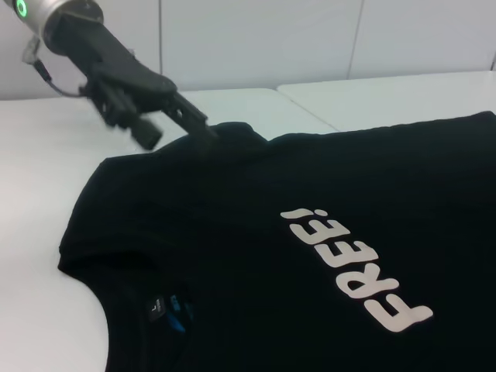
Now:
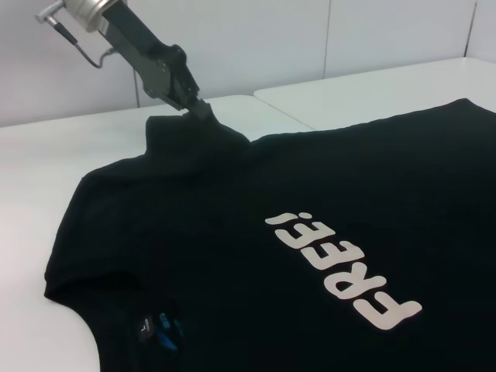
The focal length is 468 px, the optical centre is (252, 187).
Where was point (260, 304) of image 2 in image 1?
[271, 296]
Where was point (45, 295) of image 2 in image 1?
[58, 268]
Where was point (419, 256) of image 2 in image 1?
[434, 262]
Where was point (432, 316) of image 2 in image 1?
[442, 321]
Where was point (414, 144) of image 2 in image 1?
[434, 152]
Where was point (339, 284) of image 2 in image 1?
[350, 282]
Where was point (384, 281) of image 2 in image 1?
[397, 284]
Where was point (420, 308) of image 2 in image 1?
[431, 313]
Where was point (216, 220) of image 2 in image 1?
[231, 209]
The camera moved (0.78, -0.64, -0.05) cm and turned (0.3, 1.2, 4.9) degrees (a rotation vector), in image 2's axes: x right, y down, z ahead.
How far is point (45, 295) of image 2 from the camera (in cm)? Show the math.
Match in image 1: (58, 268)
Lens distortion: small
Corrected for the turn = (58, 268) rotated by (-0.3, -1.2, -4.9) degrees = (54, 288)
Disparity in x = 54 - 45 = 9 px, too small to triangulate
Depth ~ 37.8 cm
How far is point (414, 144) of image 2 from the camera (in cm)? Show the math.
Match in image 1: (434, 152)
Lens distortion: small
Corrected for the turn = (434, 152) rotated by (-0.3, -1.2, -4.9) degrees = (419, 140)
Disparity in x = 419 - 414 = 5 px, too small to triangulate
Depth ~ 65.5 cm
